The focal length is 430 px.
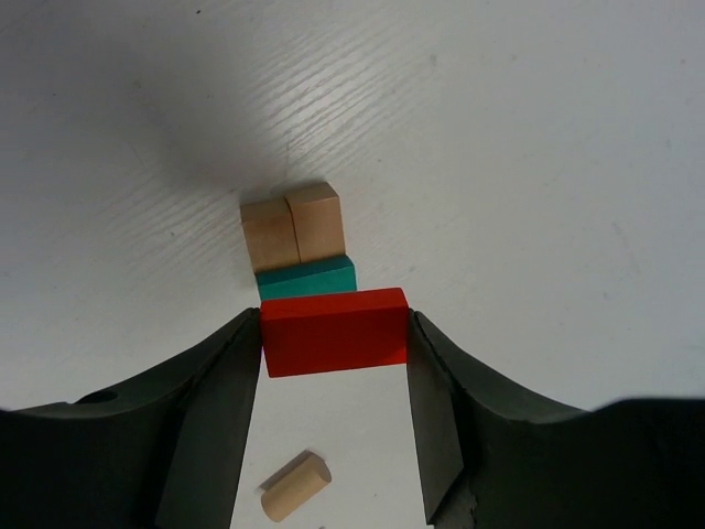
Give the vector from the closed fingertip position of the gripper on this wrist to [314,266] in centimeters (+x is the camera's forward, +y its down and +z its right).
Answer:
(7.4, -1.9, -1.3)

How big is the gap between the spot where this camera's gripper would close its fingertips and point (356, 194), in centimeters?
11.4

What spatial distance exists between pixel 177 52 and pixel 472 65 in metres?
0.150

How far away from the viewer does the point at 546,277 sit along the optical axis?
0.319 metres

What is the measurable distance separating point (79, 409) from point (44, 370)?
0.720 feet

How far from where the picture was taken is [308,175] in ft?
0.765

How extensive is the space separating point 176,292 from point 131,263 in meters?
0.028

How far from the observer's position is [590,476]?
42 mm

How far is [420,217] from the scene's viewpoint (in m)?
0.265

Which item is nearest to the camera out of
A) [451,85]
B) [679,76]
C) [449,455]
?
[449,455]

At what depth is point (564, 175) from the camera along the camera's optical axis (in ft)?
0.929

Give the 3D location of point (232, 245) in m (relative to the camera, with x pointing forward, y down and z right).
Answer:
(0.238, -0.014, -0.066)

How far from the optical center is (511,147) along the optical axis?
262 mm

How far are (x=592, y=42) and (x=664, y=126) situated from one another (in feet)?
0.297

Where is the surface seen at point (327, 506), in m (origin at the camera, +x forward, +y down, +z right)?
(0.363, 0.199, -0.021)

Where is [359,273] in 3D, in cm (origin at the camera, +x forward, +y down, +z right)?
(27.1, 0.2, 0.4)

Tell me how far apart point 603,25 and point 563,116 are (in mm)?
51

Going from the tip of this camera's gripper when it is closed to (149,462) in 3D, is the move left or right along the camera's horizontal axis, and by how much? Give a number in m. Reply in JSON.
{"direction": "left", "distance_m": 0.025}

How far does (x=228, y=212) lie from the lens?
229 mm

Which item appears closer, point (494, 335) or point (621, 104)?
point (621, 104)

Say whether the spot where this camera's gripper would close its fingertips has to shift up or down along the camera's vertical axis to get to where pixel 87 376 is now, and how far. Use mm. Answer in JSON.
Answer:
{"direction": "down", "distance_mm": 44}

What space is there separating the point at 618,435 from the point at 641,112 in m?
0.316

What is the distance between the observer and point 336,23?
0.204 m

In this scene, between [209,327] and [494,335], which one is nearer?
[209,327]

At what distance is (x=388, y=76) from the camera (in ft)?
0.729

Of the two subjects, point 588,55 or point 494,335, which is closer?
point 588,55

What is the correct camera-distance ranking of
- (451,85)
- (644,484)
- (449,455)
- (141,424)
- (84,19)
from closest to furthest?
(644,484) < (141,424) < (449,455) < (84,19) < (451,85)
